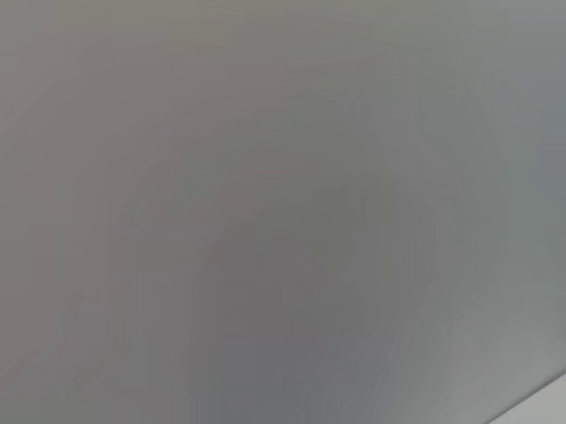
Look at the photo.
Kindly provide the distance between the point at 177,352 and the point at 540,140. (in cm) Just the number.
44.2
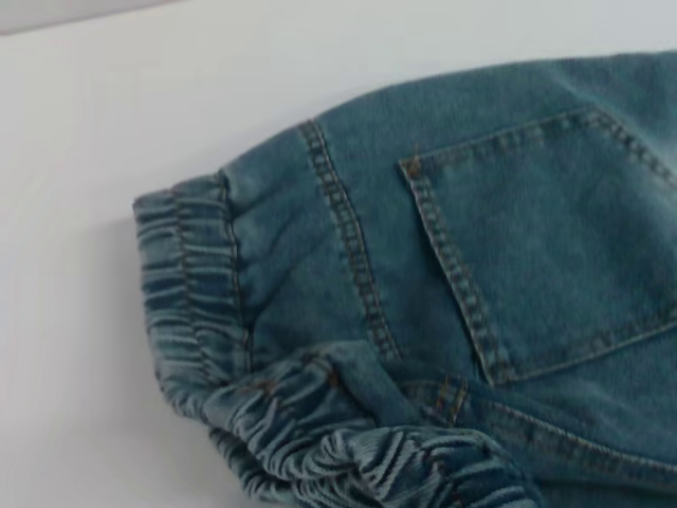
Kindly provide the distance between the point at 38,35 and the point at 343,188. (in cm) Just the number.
20.9
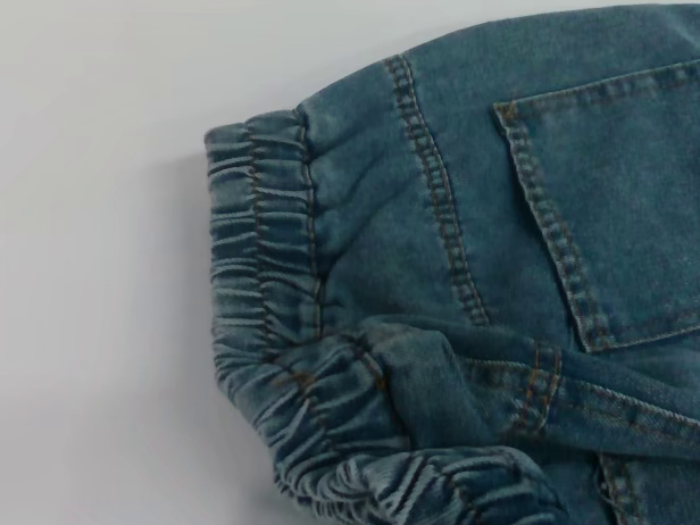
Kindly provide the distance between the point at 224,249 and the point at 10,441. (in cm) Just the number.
11.5
